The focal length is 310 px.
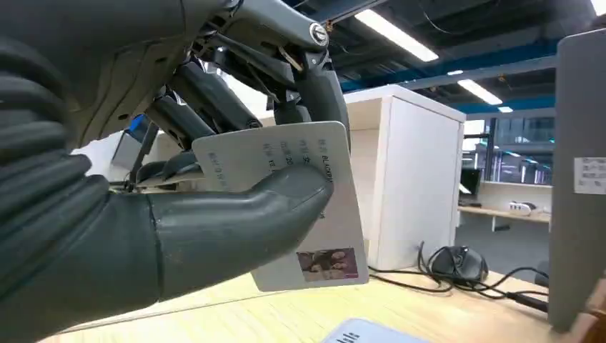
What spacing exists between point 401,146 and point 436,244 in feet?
0.507

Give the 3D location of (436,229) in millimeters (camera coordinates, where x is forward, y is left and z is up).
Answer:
(432, -182, -80)

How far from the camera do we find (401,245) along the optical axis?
38.9 centimetres

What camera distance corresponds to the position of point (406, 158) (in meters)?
0.391

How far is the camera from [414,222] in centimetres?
40.3

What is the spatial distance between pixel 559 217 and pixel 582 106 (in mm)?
86

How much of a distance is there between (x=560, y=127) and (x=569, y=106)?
16mm

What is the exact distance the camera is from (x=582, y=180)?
225 millimetres

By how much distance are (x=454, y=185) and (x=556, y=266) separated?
216mm

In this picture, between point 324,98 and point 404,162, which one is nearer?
point 324,98

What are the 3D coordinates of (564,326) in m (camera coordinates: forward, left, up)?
(0.245, -0.207, -0.125)

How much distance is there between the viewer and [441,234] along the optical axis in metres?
0.438

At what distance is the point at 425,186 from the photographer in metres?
0.414

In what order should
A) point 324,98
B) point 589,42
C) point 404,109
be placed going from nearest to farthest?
point 324,98
point 589,42
point 404,109

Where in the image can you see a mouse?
(460,262)

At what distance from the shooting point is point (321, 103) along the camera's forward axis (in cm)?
13.8

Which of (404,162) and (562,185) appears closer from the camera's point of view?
(562,185)

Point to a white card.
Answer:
(338, 227)

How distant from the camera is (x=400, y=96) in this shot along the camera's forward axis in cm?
38.0
